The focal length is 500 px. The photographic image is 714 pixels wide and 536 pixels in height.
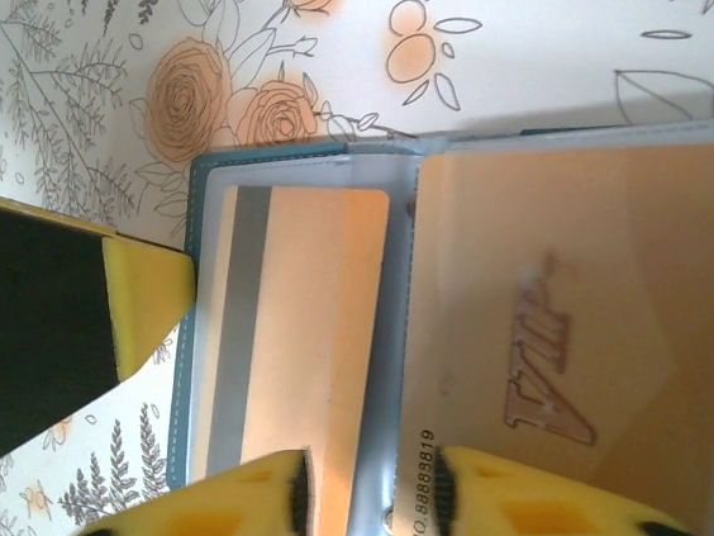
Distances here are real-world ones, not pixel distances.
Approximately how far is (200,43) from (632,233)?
0.14 m

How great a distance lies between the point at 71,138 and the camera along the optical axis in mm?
195

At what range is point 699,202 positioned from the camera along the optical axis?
7.4cm

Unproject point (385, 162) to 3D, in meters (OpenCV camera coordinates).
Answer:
(0.007, -0.024, 0.116)

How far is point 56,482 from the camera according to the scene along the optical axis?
0.648 feet

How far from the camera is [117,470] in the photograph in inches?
6.91

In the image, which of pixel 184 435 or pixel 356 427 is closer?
pixel 356 427

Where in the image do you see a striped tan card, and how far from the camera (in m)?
[294, 359], 0.124 m

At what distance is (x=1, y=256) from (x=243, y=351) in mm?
59

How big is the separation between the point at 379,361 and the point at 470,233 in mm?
36

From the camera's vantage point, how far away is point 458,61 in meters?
0.11

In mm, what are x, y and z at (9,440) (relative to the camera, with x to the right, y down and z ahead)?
(-75, 37, 105)

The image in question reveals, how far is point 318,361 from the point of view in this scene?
0.12 m

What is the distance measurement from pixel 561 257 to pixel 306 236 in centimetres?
6.1

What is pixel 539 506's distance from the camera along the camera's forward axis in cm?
6.9

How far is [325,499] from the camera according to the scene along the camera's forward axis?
11.7cm

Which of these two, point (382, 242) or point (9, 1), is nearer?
point (382, 242)

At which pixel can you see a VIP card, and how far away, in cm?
(591, 321), 8.2 cm
